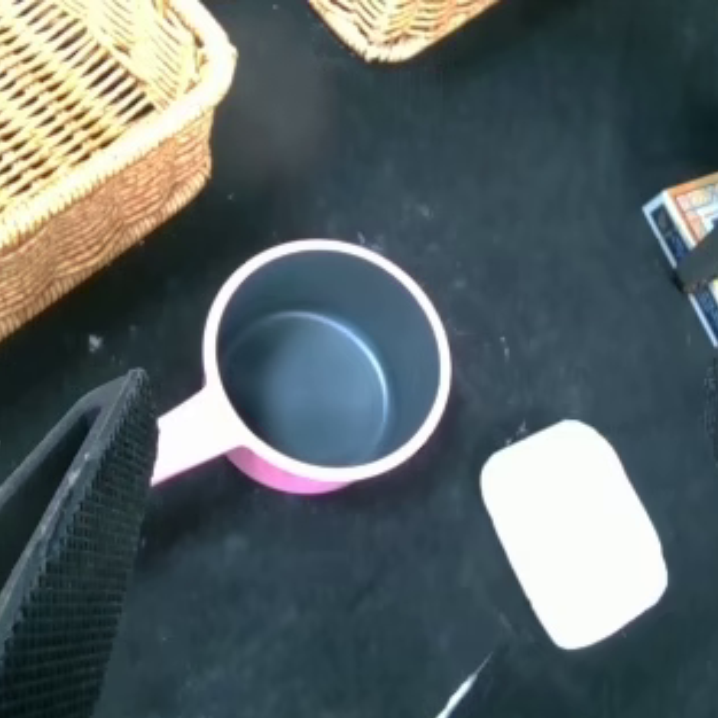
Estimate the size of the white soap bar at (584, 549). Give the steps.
Physical size ≈ 8.3 cm
Edge pixels: (529, 439), (622, 625)
Size in pixels = √((622 − 529)² + (625 − 439)²) = 208 px
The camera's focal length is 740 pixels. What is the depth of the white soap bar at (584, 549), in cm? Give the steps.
Depth = focal length × physical size ÷ size in pixels = 740 × 8.3 ÷ 208 = 29.5 cm
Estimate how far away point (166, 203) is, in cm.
29.2
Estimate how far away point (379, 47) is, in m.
0.351
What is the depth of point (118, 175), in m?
0.242
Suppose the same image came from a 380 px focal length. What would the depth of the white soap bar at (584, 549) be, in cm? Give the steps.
Depth = focal length × physical size ÷ size in pixels = 380 × 8.3 ÷ 208 = 15.2 cm
